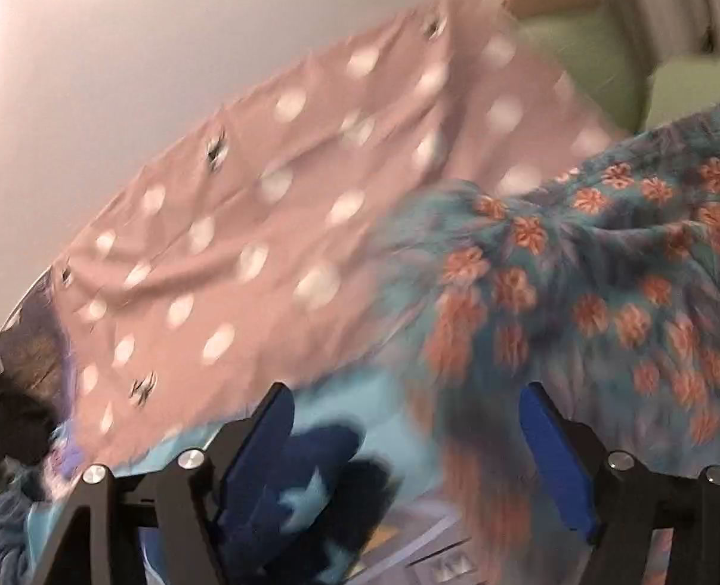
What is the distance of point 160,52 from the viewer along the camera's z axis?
0.72 metres

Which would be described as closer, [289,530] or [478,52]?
[289,530]

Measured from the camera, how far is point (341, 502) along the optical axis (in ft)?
0.86

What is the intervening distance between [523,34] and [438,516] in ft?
3.26

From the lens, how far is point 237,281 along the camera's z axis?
68.5 centimetres

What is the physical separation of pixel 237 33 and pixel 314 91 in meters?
0.30

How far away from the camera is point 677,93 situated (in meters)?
0.54

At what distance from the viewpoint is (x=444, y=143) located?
2.175 ft

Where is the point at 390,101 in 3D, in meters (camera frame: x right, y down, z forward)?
(0.056, -0.414, 0.717)

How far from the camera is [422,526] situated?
22.8 centimetres

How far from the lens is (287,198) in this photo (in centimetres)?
73.6

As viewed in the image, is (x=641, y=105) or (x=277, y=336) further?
(x=641, y=105)

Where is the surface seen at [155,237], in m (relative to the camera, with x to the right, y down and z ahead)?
(-0.495, -0.129, 0.778)

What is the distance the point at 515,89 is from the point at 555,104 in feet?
0.31

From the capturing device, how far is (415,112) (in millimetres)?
688

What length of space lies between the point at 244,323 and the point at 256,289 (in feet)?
0.24

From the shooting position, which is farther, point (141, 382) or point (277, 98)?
point (277, 98)
